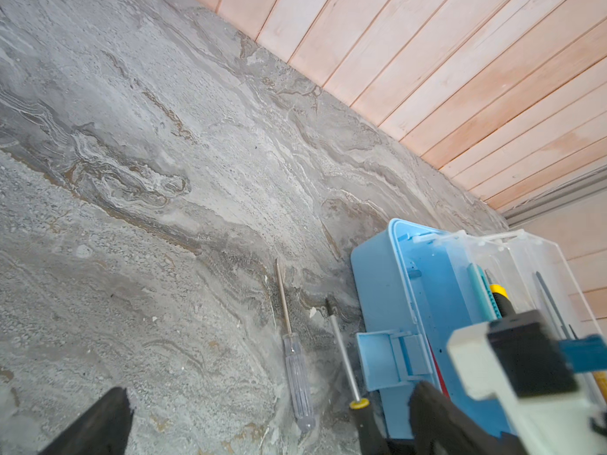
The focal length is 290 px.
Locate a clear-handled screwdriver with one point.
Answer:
(296, 371)

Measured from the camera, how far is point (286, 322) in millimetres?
289

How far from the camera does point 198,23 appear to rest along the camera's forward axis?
0.39 m

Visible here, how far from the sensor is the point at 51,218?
198 mm

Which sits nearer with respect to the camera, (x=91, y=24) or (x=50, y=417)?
(x=50, y=417)

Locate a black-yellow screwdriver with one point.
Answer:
(346,357)

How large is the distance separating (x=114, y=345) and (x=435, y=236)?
1.178 feet

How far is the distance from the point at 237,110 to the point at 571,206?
2.723 feet

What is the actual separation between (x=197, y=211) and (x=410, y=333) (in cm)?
23.2

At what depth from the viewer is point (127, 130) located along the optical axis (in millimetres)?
264

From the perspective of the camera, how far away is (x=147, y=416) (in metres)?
0.19

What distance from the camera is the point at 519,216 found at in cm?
83.9

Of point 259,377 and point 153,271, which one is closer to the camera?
point 153,271

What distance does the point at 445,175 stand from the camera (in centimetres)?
69.5

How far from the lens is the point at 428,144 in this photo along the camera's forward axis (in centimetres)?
68.0

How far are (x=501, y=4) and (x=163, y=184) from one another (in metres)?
0.55

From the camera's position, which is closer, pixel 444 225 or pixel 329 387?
pixel 329 387

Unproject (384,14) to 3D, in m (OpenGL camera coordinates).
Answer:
(0.121, 0.307, -0.479)

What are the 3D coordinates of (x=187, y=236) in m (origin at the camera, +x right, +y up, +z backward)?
(-0.107, -0.008, -0.260)
